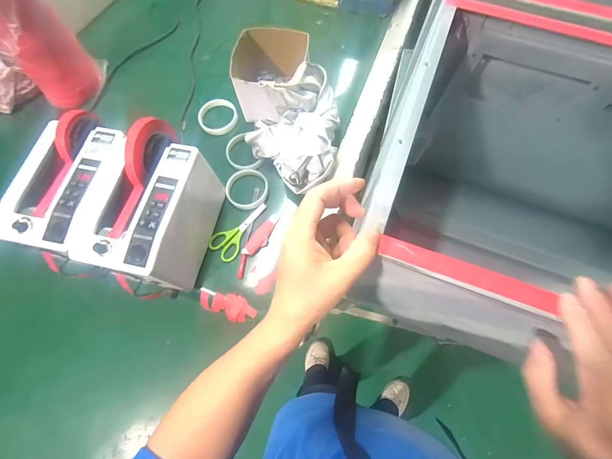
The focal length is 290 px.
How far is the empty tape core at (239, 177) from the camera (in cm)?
58.3
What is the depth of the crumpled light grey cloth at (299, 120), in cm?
56.7
